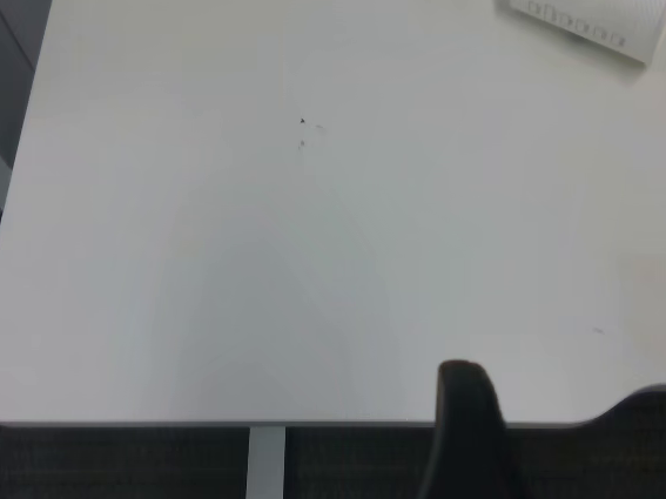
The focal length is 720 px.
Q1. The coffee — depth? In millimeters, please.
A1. I can't see the coffee here.

Q2. Need depth of the white leg from the camera. In millimeters, please.
A2. 1292 mm

Q3. From the camera's point of view, is the surface at (204,445) or the surface at (231,55) farther away?
A3. The surface at (204,445)

